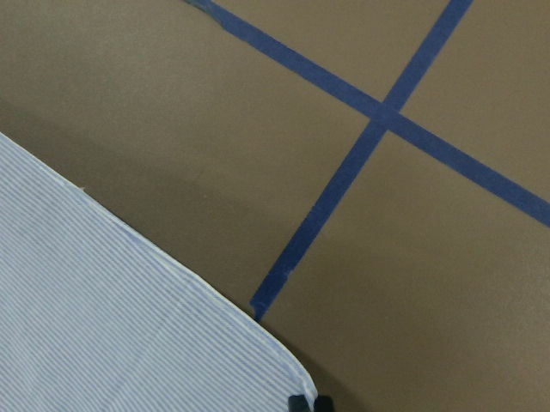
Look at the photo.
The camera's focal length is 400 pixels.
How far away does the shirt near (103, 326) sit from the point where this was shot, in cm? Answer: Around 20.4 centimetres.
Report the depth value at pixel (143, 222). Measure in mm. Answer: About 217 millimetres from the camera.
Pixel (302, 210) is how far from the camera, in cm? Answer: Roughly 20.7 centimetres.
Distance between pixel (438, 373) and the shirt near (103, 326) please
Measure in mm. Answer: Around 168 millimetres, point to point.
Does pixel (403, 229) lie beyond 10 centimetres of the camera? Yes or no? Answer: yes
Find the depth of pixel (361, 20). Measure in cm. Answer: 21.2 centimetres.
